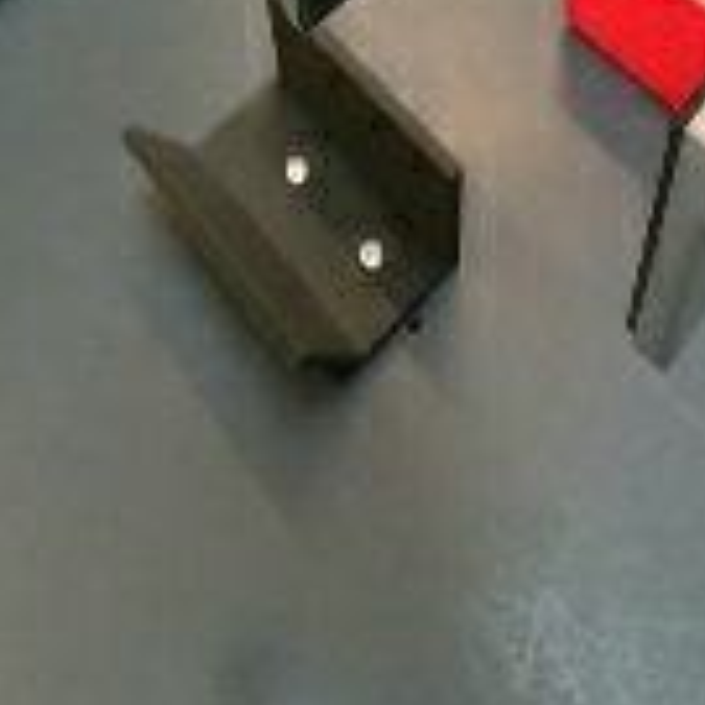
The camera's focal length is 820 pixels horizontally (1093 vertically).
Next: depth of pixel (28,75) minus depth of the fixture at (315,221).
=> About 5.9 cm
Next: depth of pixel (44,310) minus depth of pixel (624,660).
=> About 8.3 cm
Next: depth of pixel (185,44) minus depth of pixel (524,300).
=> About 7.9 cm
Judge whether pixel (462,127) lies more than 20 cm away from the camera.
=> Yes
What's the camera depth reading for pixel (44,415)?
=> About 34.5 cm
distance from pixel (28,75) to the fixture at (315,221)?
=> About 17.0 cm
